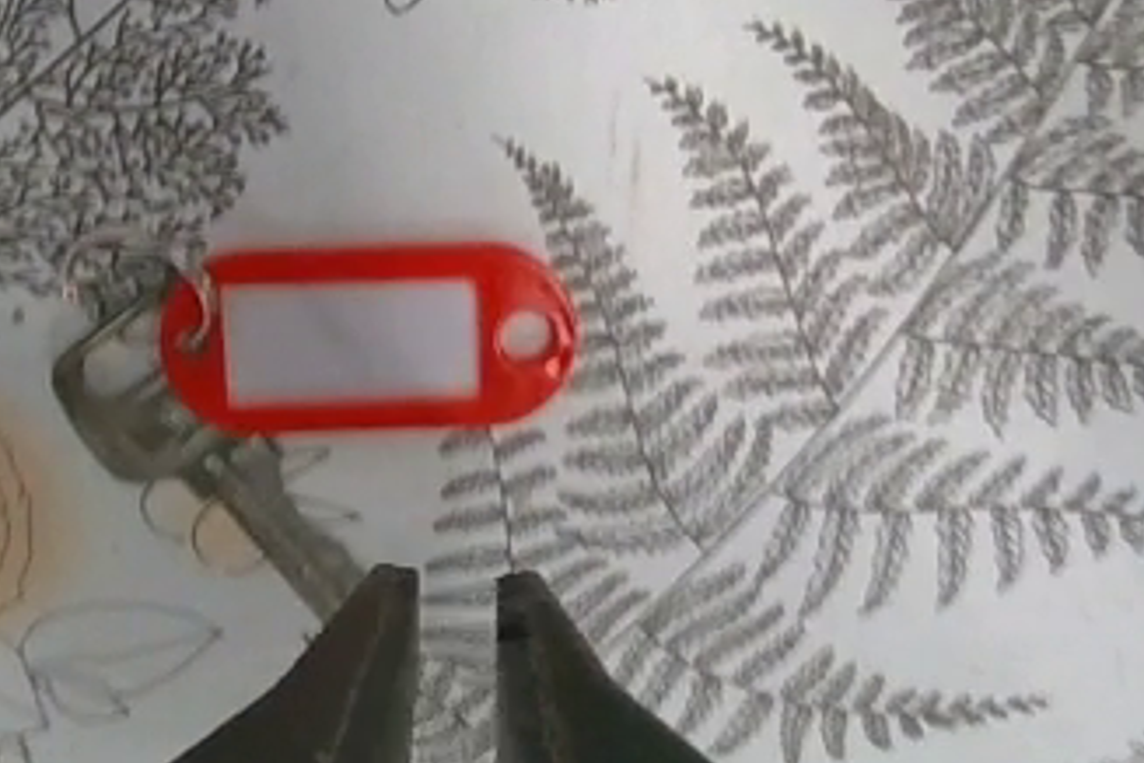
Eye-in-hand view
The estimate for the length of the red-tagged key at 456,330 is 1.9 inches.
For the red-tagged key at 456,330, the width is 0.9 inches.
The camera is separated from the red-tagged key at 456,330 by 6.4 inches.
